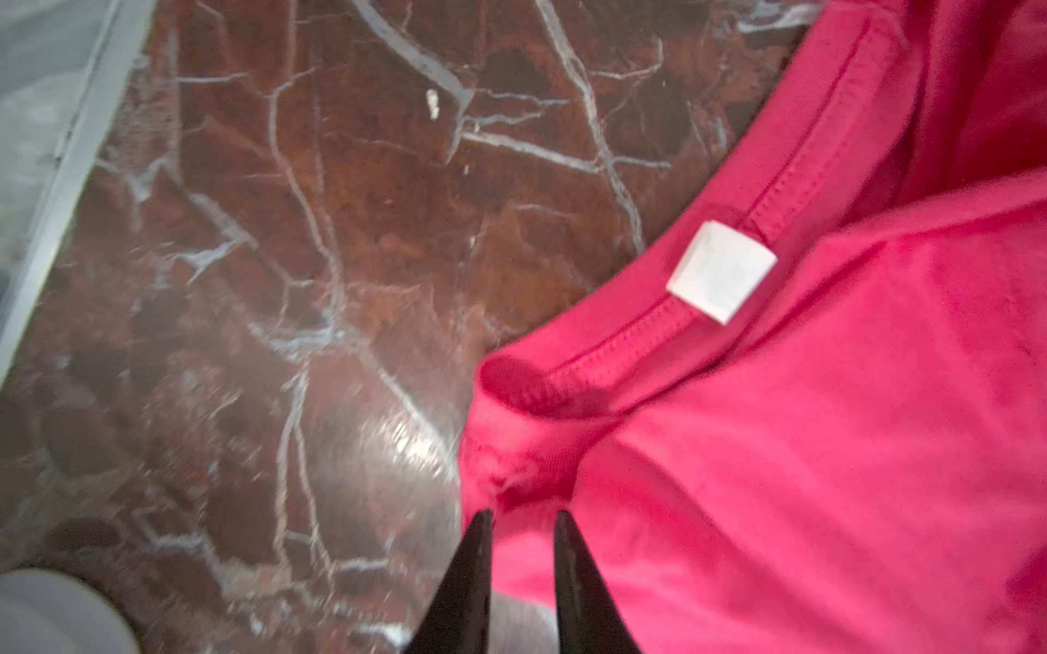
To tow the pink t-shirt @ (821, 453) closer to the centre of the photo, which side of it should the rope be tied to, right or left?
left

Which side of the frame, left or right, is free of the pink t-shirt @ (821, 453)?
left

